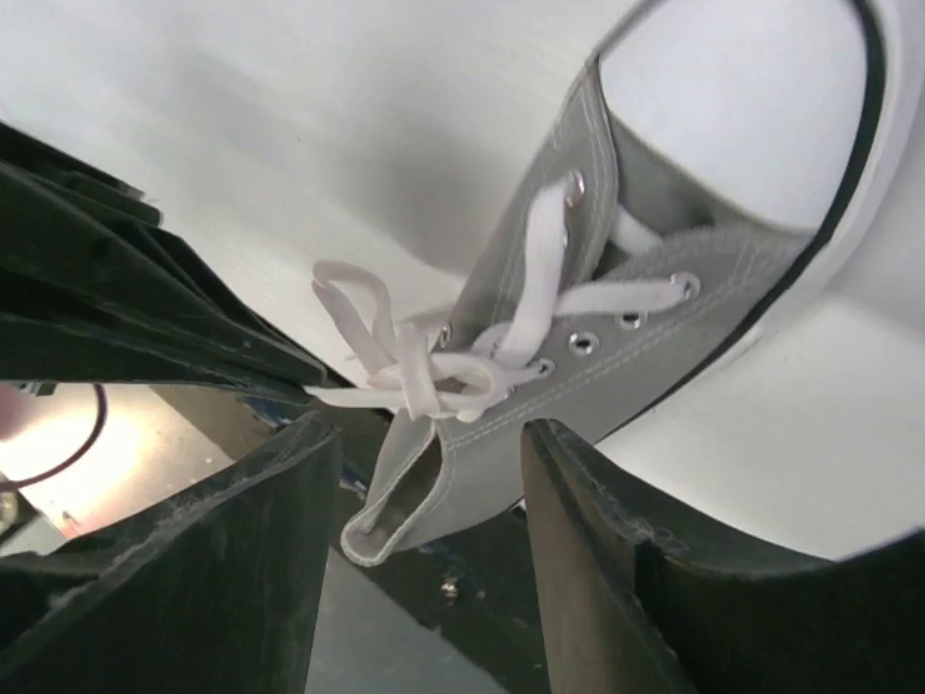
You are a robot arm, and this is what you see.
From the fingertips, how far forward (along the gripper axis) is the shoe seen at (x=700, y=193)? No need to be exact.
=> Approximately 49 mm
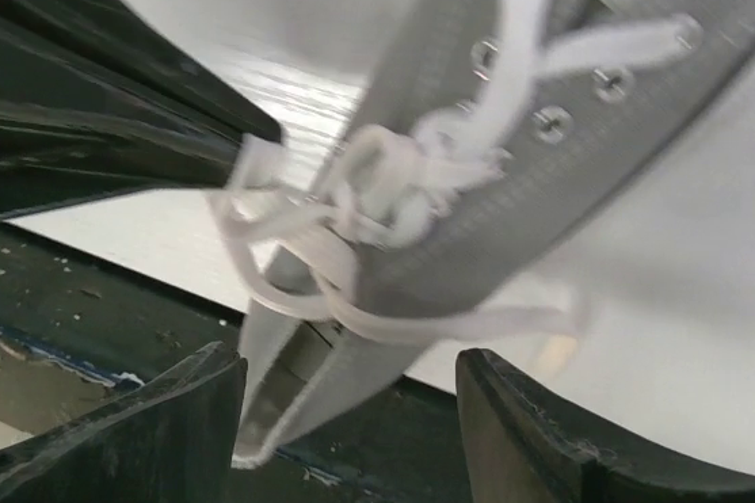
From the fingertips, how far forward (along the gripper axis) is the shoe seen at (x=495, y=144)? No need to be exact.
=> Approximately 31 mm
